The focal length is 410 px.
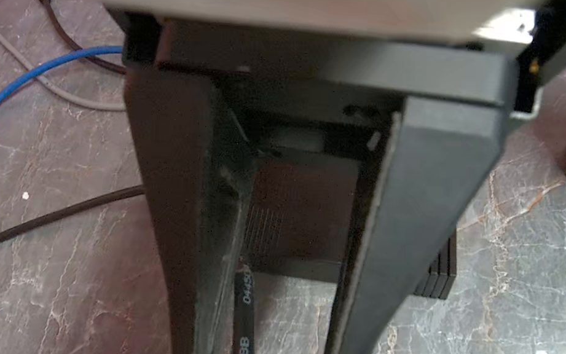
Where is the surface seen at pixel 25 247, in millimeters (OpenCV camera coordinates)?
(-187, 48, 281)

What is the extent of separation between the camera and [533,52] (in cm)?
9.6

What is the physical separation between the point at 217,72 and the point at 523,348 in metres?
0.202

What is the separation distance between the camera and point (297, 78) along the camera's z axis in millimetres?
87

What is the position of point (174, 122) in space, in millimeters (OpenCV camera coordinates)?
(-24, -11, 90)

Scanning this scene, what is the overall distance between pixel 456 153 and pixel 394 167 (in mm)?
11

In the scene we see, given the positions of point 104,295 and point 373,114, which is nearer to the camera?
point 373,114

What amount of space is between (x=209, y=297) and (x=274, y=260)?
12.7cm

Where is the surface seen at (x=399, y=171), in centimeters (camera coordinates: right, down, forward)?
(2.2, 0.0, 8.5)

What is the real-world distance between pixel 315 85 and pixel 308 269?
154 millimetres

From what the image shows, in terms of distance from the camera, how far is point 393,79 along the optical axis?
0.278ft

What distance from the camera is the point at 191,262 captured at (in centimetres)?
9.3

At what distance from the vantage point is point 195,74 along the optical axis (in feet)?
0.295

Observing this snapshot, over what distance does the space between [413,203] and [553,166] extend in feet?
0.718

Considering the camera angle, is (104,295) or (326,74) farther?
(104,295)

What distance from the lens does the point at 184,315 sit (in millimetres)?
96

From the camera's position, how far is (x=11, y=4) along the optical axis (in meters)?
0.470

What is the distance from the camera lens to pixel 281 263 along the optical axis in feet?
0.749

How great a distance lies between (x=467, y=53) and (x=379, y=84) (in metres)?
0.017

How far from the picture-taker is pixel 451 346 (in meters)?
0.211
